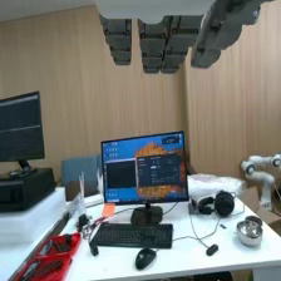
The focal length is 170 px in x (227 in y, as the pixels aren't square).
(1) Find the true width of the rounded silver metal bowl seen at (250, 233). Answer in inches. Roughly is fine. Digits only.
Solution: 4
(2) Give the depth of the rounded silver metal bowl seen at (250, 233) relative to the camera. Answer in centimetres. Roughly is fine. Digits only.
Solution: 80
